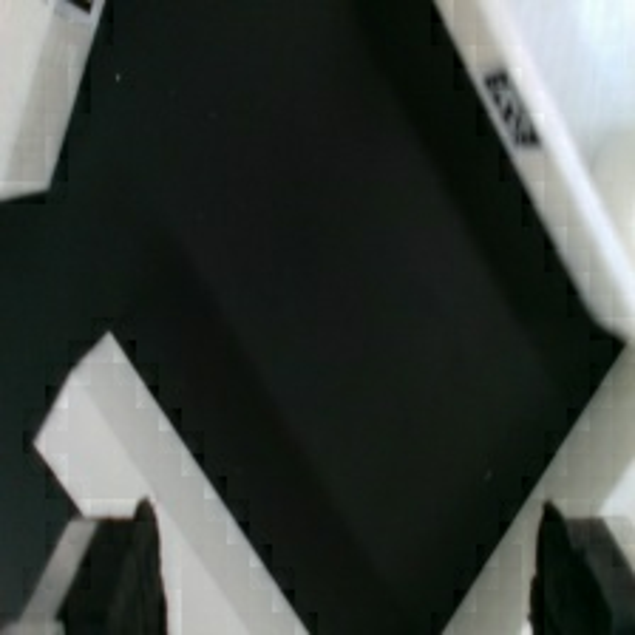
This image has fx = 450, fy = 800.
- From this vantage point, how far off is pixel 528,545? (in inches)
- Close to 7.3in.
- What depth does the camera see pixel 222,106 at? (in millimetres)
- Approximately 168mm.
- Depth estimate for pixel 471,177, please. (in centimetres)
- Its depth is about 17.5cm.
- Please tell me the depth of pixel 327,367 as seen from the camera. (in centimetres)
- I'd say 18.2cm.
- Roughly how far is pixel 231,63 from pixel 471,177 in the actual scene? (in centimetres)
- About 9.5cm.
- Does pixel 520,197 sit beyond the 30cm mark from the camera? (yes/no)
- no
